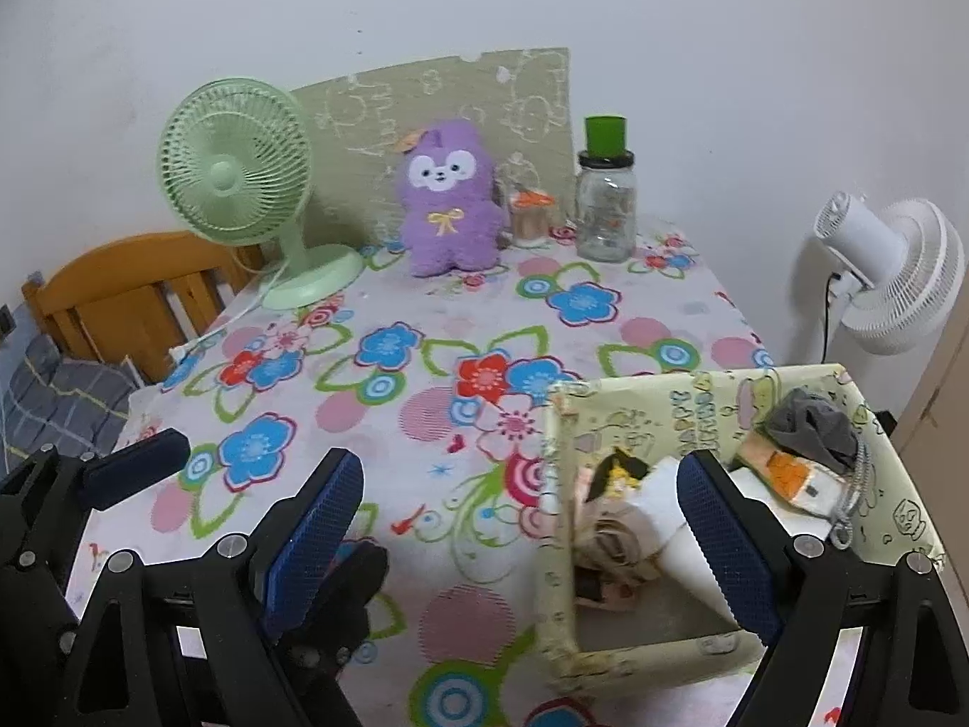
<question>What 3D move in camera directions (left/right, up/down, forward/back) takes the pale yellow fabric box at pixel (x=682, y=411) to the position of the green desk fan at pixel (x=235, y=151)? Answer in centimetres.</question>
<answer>left by 41.1; up by 25.0; forward by 14.1</answer>
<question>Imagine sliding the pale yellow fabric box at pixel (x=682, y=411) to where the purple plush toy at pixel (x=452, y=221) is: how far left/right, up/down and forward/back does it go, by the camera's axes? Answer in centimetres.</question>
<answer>left by 18.0; up by 19.0; forward by 30.2</answer>
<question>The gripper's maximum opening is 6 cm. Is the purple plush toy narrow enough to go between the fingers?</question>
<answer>no</answer>
